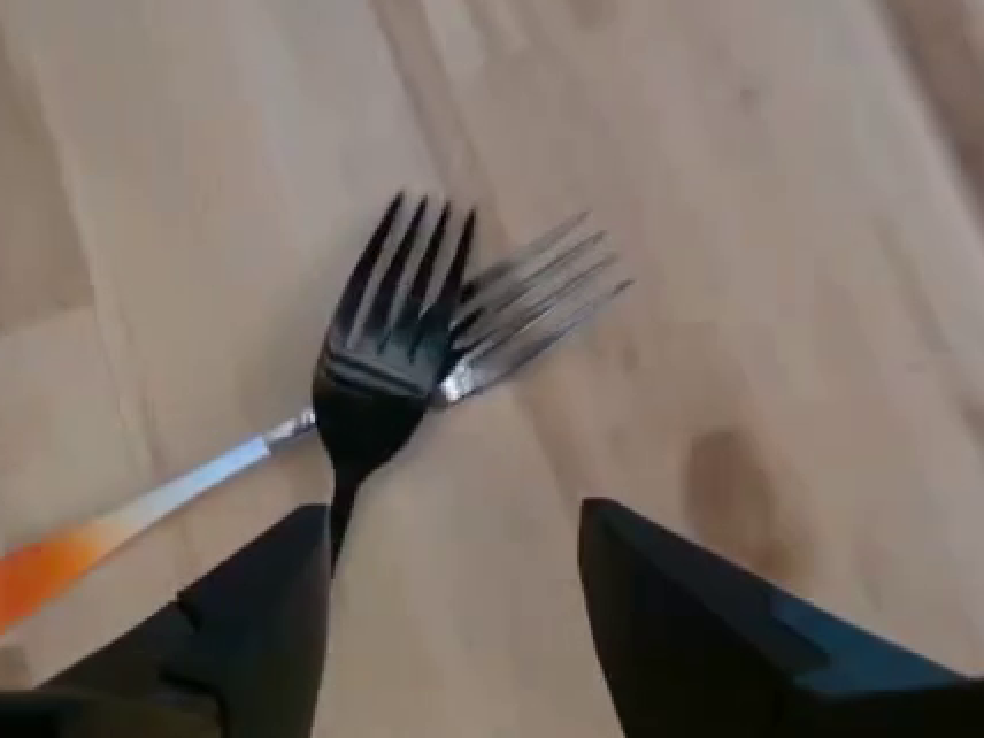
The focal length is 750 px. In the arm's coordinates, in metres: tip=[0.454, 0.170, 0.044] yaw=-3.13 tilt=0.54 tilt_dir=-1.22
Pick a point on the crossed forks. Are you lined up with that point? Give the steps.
Crossed forks: pixel (408, 336)
Where the gripper would land: (478, 527)
Offset right in the picture ≈ -0.013 m
Offset up in the picture ≈ 0.037 m
Picture right, in the arm's axes = (cos(yaw), sin(yaw)) = (cos(-3.13), sin(-3.13)) = (-1.000, -0.012)
Picture up, in the arm's axes = (-sin(yaw), cos(yaw)) = (0.012, -1.000)
Move = offset right · picture right + offset up · picture up = -0.013 · (-1.000, -0.012) + 0.037 · (0.012, -1.000) = (0.013, -0.037) m
Target = tip + move = (0.454, 0.170) + (0.013, -0.037) = (0.467, 0.133) m
Length of the move = √(0.013² + (-0.037)²) = 0.039 m
Lined up (within 0.02 m)? 0.039 ≥ 0.02, so no
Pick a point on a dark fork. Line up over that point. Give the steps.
Dark fork: pixel (378, 371)
Where the gripper would land: (478, 527)
Offset right in the picture ≈ -0.019 m
Offset up in the picture ≈ 0.030 m
Picture right, in the arm's axes = (cos(yaw), sin(yaw)) = (cos(-3.13), sin(-3.13)) = (-1.000, -0.012)
Picture up, in the arm's axes = (-sin(yaw), cos(yaw)) = (0.012, -1.000)
Move = offset right · picture right + offset up · picture up = -0.019 · (-1.000, -0.012) + 0.030 · (0.012, -1.000) = (0.019, -0.030) m
Target = tip + move = (0.454, 0.170) + (0.019, -0.030) = (0.473, 0.140) m
Length of the move = √(0.019² + (-0.030)²) = 0.036 m
Lined up before the move (within 0.02 m)? 0.036 ≥ 0.02, so no
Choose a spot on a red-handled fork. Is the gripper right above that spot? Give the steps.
Red-handled fork: pixel (210, 477)
Where the gripper would land: (478, 527)
Offset right in the picture ≈ -0.056 m
Offset up in the picture ≈ 0.011 m
Picture right, in the arm's axes = (cos(yaw), sin(yaw)) = (cos(-3.13), sin(-3.13)) = (-1.000, -0.012)
Picture up, in the arm's axes = (-sin(yaw), cos(yaw)) = (0.012, -1.000)
Move = offset right · picture right + offset up · picture up = -0.056 · (-1.000, -0.012) + 0.011 · (0.012, -1.000) = (0.056, -0.010) m
Target = tip + move = (0.454, 0.170) + (0.056, -0.010) = (0.510, 0.160) m
Length of the move = √(0.056² + (-0.010)²) = 0.057 m
Lined up (within 0.02 m)? 0.057 ≥ 0.02, so no
